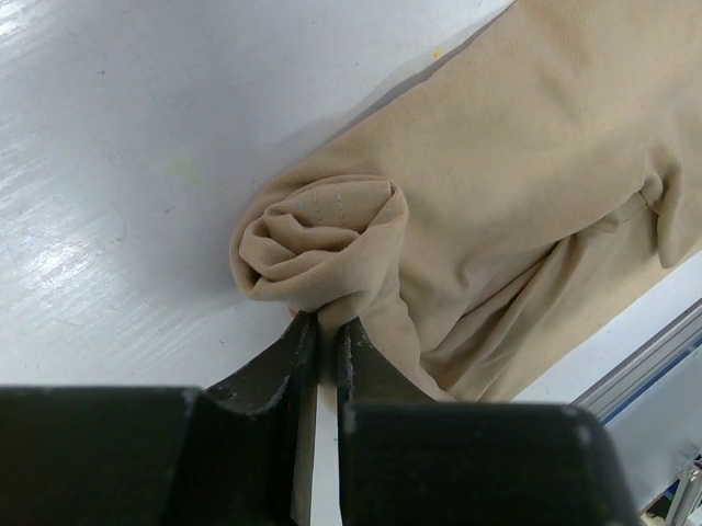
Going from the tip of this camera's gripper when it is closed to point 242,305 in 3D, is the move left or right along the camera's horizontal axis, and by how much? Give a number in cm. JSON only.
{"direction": "left", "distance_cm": 3.3}

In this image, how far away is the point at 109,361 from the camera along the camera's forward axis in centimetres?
14.6

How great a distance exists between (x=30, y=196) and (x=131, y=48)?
0.154 feet

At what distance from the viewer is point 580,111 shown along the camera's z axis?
17.2 cm

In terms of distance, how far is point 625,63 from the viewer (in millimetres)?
169

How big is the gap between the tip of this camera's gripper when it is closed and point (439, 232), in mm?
58

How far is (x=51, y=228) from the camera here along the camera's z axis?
118 millimetres

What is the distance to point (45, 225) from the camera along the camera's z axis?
117 mm

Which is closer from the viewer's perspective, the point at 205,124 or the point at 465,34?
the point at 205,124

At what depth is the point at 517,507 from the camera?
1.14 inches

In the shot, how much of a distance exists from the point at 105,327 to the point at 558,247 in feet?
0.67

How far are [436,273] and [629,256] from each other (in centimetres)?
14.4

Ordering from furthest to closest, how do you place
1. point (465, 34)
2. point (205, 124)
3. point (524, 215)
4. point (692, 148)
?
point (692, 148) > point (524, 215) > point (465, 34) > point (205, 124)

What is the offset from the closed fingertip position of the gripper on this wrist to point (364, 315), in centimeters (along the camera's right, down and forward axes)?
(1.2, 0.1, 1.0)

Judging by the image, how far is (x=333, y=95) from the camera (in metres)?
0.14

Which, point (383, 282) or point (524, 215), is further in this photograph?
point (524, 215)

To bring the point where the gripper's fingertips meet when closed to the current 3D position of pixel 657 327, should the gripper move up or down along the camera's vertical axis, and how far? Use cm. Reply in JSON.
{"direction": "down", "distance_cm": 3.3}

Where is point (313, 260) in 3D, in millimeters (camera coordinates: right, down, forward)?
(-11, -2, 129)

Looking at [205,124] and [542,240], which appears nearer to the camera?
[205,124]

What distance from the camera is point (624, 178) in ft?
0.64

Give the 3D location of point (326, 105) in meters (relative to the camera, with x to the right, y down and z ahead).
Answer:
(-0.007, -0.051, 0.135)

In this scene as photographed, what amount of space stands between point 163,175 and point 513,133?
0.13 m

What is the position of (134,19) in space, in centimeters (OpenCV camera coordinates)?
(-5.2, -6.0, 10.3)

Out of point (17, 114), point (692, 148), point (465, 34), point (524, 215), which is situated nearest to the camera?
point (17, 114)

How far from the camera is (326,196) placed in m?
0.14

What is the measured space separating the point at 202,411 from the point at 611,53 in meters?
0.20

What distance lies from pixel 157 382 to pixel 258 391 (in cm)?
10.2
